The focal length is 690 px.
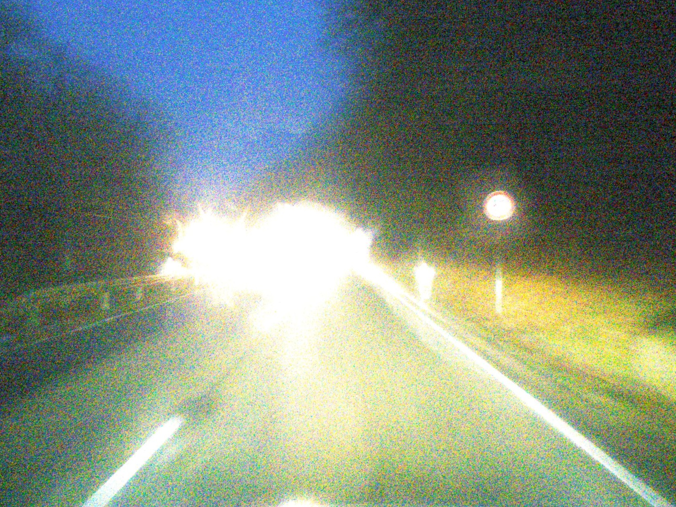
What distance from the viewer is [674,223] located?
12990mm

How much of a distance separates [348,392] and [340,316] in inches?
346

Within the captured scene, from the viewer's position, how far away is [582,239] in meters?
16.5

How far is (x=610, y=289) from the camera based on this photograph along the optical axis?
37.5 feet

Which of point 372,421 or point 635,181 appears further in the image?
point 635,181

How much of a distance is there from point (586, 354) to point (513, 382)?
124 cm

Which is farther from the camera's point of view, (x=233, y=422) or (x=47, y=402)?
(x=47, y=402)

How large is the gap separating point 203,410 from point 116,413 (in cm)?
79

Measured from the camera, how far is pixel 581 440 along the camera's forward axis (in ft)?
18.4

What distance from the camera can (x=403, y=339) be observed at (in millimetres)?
12016

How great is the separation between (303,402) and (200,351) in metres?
3.92

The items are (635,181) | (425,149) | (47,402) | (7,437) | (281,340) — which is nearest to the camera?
(7,437)

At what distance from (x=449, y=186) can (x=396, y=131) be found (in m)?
29.2

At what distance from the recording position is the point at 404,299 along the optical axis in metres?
21.7

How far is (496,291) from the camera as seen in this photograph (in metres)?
14.7

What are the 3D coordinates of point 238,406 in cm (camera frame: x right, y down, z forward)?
(-96, 142, 672)

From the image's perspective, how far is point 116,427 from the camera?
19.7 feet

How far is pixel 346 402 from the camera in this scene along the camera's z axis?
22.8 ft

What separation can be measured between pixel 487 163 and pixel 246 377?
8.41 m

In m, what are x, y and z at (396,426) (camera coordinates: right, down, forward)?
(0.51, 1.44, 6.04)

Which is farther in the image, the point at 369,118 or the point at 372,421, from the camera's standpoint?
the point at 369,118

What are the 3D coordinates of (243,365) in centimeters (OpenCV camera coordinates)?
(-122, 138, 897)

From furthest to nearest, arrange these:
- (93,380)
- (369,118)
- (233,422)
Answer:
(369,118) → (93,380) → (233,422)
